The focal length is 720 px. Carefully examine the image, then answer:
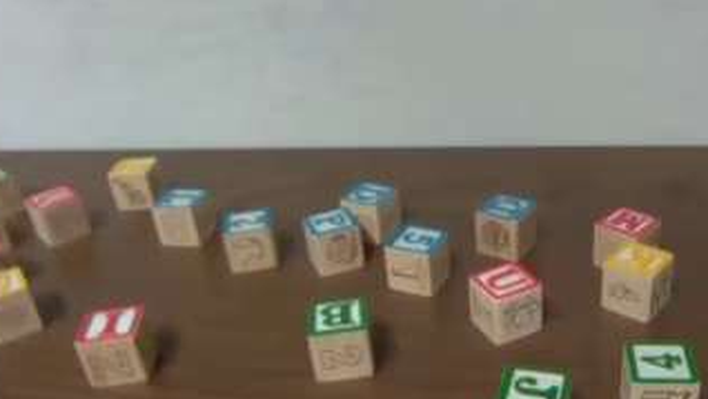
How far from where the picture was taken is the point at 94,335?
387mm

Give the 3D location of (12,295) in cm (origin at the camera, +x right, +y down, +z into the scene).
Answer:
(-19.1, 5.5, 43.7)

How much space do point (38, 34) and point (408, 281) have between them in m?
0.433

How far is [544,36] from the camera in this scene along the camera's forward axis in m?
0.570

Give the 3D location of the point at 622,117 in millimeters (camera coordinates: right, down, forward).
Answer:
(224, -69, 582)

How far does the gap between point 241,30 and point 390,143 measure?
15.5 centimetres

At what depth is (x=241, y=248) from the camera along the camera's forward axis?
474 mm

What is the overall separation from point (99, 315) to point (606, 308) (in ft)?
0.910

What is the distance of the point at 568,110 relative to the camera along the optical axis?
59.0cm

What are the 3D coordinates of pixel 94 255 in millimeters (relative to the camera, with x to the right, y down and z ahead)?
(-177, 40, 529)

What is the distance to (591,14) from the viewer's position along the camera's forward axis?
0.553 meters

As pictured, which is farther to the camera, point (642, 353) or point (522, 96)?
point (522, 96)

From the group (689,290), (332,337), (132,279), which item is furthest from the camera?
(132,279)

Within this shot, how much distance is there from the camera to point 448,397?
0.350m

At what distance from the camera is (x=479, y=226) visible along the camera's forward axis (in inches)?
17.99

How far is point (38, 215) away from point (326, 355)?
10.79 inches

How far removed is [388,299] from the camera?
434mm

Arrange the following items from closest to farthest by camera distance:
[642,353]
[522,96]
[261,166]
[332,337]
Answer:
[642,353] → [332,337] → [522,96] → [261,166]

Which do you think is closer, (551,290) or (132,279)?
(551,290)

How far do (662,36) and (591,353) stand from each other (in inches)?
11.88

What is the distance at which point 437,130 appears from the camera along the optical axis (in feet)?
2.057

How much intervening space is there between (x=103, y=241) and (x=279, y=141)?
186 millimetres
